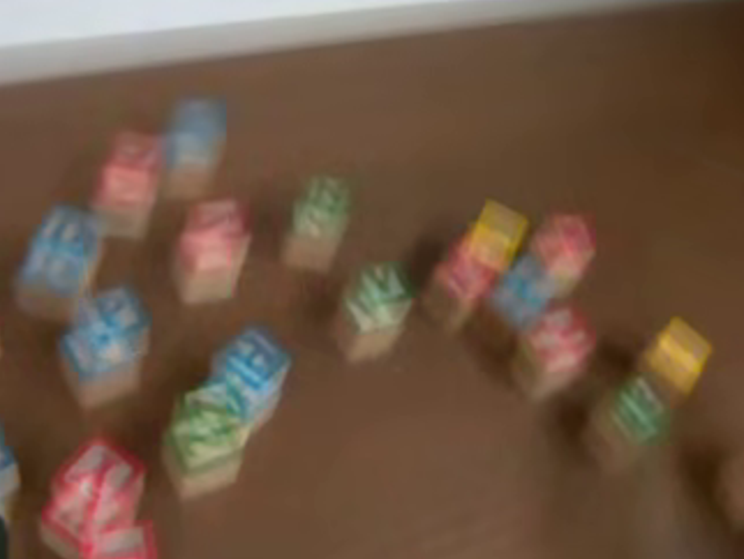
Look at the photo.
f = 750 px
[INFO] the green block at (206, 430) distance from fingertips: 29.0 centimetres
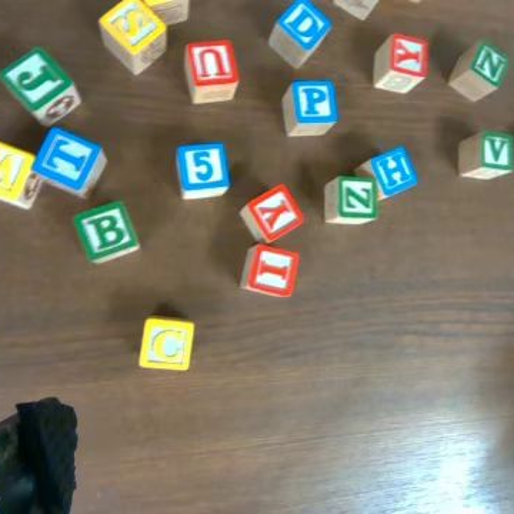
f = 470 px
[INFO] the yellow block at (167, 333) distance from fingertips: 21.4 centimetres
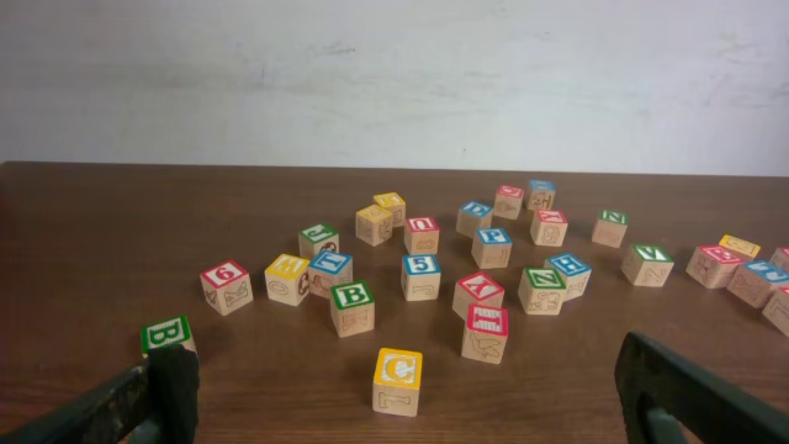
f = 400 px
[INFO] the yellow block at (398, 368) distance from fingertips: 18.0 centimetres
